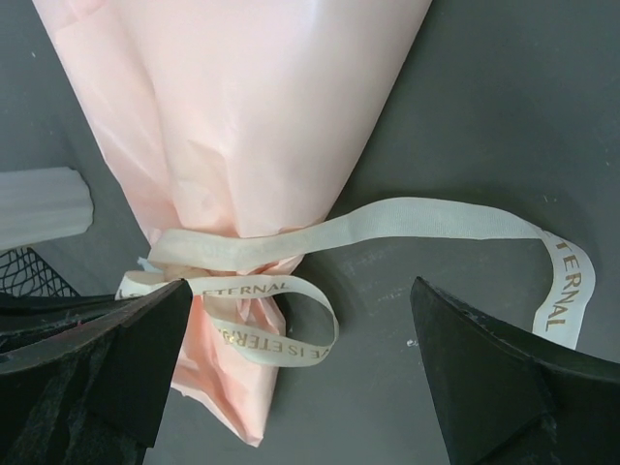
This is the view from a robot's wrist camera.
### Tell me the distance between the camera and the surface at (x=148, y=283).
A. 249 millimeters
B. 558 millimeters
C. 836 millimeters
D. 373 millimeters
A.

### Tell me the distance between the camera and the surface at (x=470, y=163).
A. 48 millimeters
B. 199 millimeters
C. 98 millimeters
B.

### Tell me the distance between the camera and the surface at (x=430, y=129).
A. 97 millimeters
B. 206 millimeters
B.

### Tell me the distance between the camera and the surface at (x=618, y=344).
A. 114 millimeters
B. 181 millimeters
B.

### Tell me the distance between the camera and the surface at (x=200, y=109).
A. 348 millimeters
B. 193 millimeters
B.

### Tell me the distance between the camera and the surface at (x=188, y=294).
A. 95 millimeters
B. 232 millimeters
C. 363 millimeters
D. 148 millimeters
D.

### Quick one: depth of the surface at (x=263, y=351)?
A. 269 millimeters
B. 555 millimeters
A.

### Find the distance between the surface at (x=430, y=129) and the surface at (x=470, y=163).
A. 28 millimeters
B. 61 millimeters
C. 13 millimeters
A.

